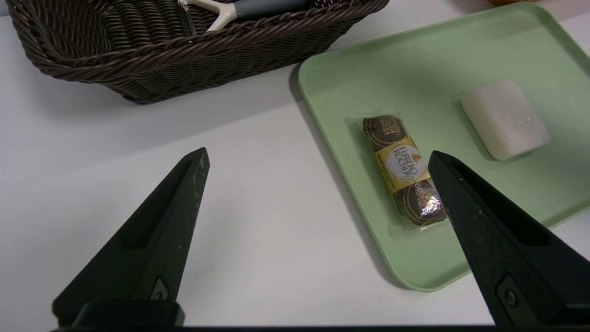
Tell me which of point (x=478, y=63) and the gold label near (x=403, y=168) sits nearer to the lens.
The gold label near (x=403, y=168).
distance from camera to the white bar near (x=505, y=119)? In inches, please.
12.4 inches.
Depth reading at the green tray near (x=414, y=60)? In inches, please.
14.5 inches.
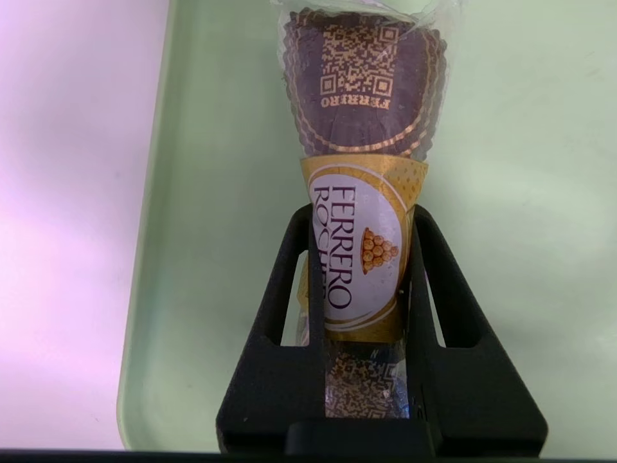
Tell me which of the food near (x=366, y=128) and point (x=497, y=239) sits nearer to the lens.
The food near (x=366, y=128).
distance from camera to point (x=263, y=127)? In inches, please.
6.1 inches.
Depth reading at point (x=608, y=240)? In inches, please.
5.5 inches.
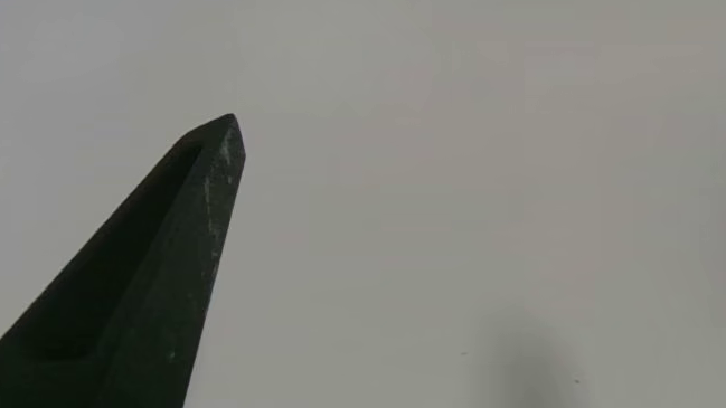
Tell me which of point (x=35, y=37) and point (x=218, y=342) sits nearer to the lens.
Point (x=218, y=342).
distance from camera to point (x=632, y=67)? In inches, please.
10.6 inches.
Depth reading at point (x=199, y=112)? In inches, please.
11.9 inches.
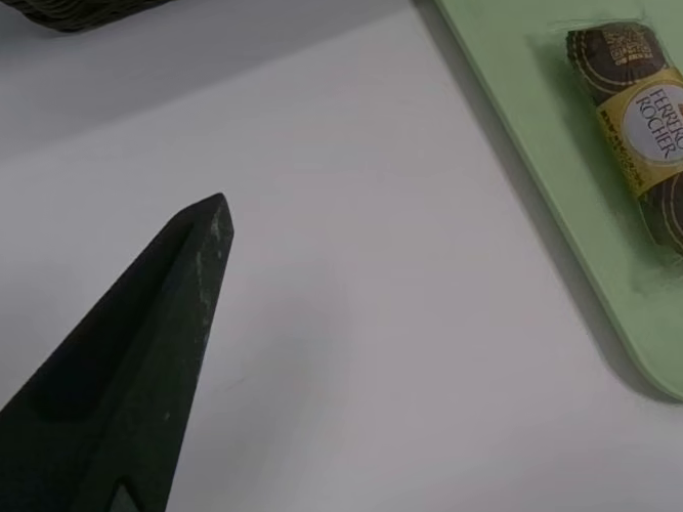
Tell me which of point (x=126, y=458) and the gold label near (x=658, y=138) sits nearer to the lens.
Point (x=126, y=458).
distance from camera to point (x=447, y=127)? In inches, please.
11.7 inches.
Depth reading at point (x=554, y=263)? In inches, please.
10.9 inches.
